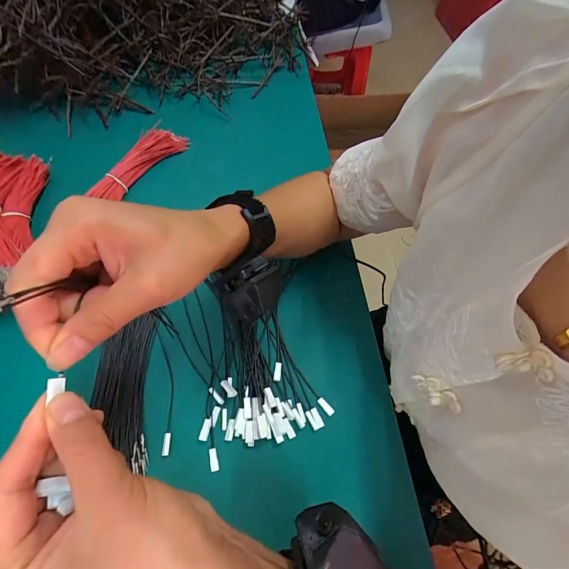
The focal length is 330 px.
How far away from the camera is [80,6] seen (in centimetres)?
49.1

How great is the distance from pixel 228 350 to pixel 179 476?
0.403ft

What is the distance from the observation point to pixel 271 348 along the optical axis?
367 millimetres

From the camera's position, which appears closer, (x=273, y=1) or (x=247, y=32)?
(x=247, y=32)

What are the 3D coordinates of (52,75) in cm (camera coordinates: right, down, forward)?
(-33.9, -30.5, 48.2)

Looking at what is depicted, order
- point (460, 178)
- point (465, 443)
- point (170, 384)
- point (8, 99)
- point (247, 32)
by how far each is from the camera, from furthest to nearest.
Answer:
point (247, 32) > point (8, 99) > point (170, 384) > point (465, 443) > point (460, 178)

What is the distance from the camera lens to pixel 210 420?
1.074ft

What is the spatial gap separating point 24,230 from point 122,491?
38.8 centimetres

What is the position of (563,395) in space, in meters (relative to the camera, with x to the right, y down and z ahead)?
(0.168, 0.067, 0.199)

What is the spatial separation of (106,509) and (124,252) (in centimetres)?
11.7

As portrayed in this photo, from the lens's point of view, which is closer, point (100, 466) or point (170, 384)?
point (100, 466)

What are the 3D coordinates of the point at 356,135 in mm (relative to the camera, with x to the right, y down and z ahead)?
(348, -723, 1607)

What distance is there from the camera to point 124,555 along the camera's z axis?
13.8cm

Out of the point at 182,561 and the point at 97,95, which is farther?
the point at 97,95

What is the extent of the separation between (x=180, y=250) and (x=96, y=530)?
132mm

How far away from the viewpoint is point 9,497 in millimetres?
140

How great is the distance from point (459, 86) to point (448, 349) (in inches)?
7.33

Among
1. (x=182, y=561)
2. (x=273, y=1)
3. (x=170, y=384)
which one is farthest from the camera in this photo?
(x=273, y=1)

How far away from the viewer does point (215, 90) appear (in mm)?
586

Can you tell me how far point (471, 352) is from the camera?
0.750ft

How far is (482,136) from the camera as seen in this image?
0.212 metres

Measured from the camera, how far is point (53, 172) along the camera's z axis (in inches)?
23.21

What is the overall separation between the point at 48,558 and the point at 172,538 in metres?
0.048
